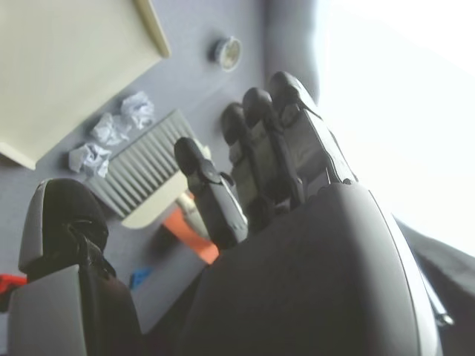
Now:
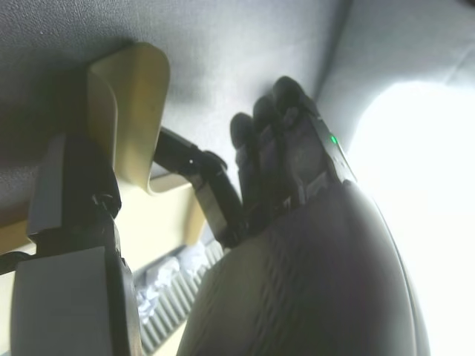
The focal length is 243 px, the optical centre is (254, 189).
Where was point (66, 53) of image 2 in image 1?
out of view
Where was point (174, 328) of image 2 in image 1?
[148, 194]
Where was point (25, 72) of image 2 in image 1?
out of view
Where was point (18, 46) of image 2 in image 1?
out of view
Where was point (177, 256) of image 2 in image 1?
[120, 115]
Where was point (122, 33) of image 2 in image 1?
out of view
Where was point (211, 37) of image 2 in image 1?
out of view
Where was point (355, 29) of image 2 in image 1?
out of view
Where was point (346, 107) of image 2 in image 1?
out of view
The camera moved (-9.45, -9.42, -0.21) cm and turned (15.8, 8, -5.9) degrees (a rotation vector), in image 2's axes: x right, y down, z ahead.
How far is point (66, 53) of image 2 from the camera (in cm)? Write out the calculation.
Same point in image 1: out of view, so can't triangulate
Depth ≈ 9.7 cm
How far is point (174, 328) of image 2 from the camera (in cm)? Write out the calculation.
Same point in image 1: (148, 194)
Lens distortion: small
Corrected for the turn = (148, 194) rotated by (-15.8, -8, 5.9) degrees = (95, 252)
Shift in x = 95 - 174 = -79 px
Pixels from centre = 95 - 254 = -159 px
Depth = (focal length × move right - pixels from centre × move ahead) / shift = (243 × (-9.45) - (-159) × (-0.21)) / (-79) = (-2296.35 - 33.39) / (-79) = -2329.74 / (-79) = 29.5 cm
